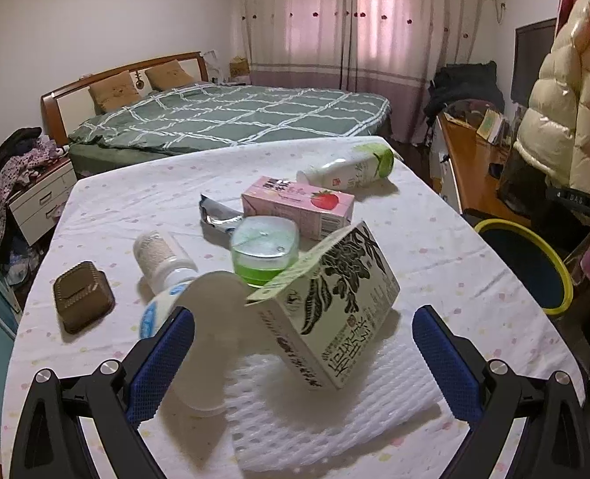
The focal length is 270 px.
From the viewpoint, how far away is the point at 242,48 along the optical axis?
2863 mm

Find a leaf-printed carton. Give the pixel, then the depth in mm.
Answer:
(338,303), 163 mm

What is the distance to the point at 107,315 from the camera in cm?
21.2

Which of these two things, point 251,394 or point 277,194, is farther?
point 277,194

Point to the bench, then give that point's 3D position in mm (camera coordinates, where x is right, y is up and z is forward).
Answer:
(457, 228), at (221, 14, 323)

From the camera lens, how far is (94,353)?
0.585 ft

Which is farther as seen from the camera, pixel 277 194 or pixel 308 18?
pixel 308 18

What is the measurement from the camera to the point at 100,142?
1322 millimetres

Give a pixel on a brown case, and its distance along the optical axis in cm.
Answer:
(83, 296), 19.5 cm

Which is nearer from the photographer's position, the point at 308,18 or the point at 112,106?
the point at 112,106

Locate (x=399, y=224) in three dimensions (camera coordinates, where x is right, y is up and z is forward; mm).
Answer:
(133, 19, 327)

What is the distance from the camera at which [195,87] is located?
222.9 cm

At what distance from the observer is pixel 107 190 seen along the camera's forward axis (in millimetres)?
377

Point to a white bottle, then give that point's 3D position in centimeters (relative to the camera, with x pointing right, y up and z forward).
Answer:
(171, 272), at (-10.3, -2.8, 20.9)

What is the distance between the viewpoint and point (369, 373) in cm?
17.2

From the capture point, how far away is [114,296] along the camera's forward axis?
0.757ft

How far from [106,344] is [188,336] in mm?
164

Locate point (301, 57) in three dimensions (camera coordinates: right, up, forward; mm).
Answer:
(66, 2141, 2673)

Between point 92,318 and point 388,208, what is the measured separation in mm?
379

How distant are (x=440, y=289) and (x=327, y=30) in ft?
10.550

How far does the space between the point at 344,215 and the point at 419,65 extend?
115.41 inches

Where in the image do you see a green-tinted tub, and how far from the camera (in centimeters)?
(264, 250), 18.9 centimeters
